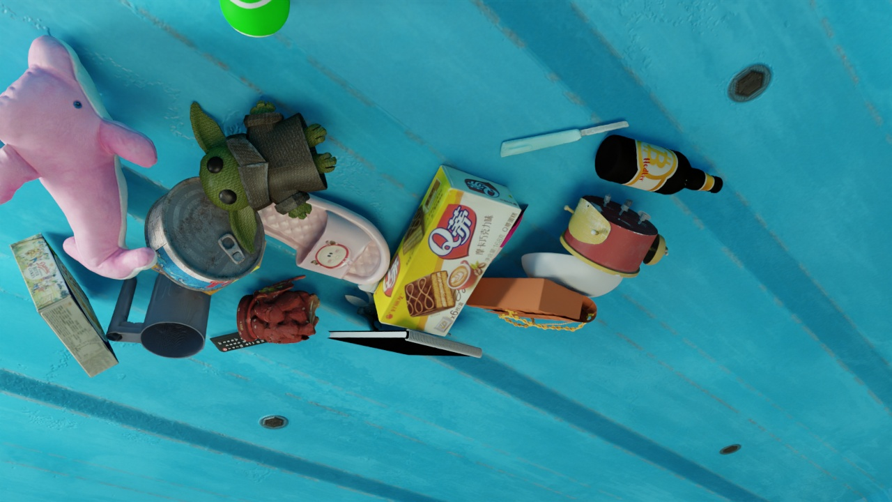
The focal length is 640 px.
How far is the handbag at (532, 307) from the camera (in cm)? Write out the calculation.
Opposite edges: (468, 298), (597, 310)
Physical size ≈ 19.2 cm
Size in pixels = √((597 − 468)² + (310 − 298)²) = 130 px
Distance = focal length × physical size ÷ size in pixels = 640 × 19.2 ÷ 130 = 94.5 cm
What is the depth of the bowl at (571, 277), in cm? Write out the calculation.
Opposite edges: (521, 256), (615, 288)
Physical size ≈ 14.4 cm
Size in pixels = √((615 − 521)² + (288 − 256)²) = 99 px
Distance = focal length × physical size ÷ size in pixels = 640 × 14.4 ÷ 99 = 93.1 cm
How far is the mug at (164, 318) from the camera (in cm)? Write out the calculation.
Opposite edges: (115, 304), (206, 333)
Physical size ≈ 13.3 cm
Size in pixels = √((206 − 115)² + (333 − 304)²) = 96 px
Distance = focal length × physical size ÷ size in pixels = 640 × 13.3 ÷ 96 = 88.7 cm
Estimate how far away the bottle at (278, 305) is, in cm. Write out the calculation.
Opposite edges: (237, 307), (318, 307)
Physical size ≈ 11.9 cm
Size in pixels = 318 − 237 = 81 px
Distance = focal length × physical size ÷ size in pixels = 640 × 11.9 ÷ 81 = 94.0 cm
